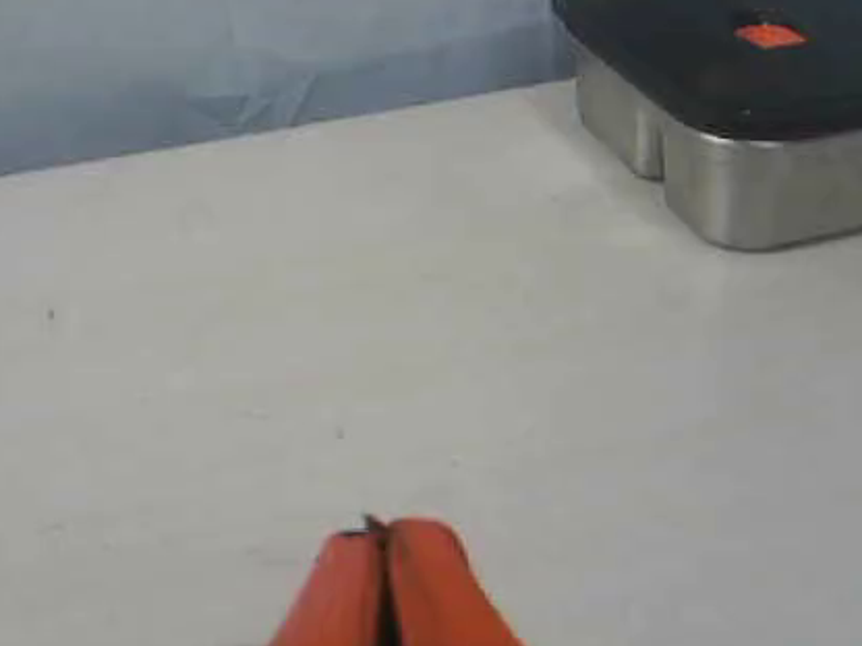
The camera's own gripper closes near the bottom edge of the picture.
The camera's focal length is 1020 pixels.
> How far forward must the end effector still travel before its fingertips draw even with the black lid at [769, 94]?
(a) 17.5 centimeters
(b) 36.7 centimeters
(b) 36.7 centimeters
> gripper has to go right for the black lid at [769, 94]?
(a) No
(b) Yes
(b) Yes
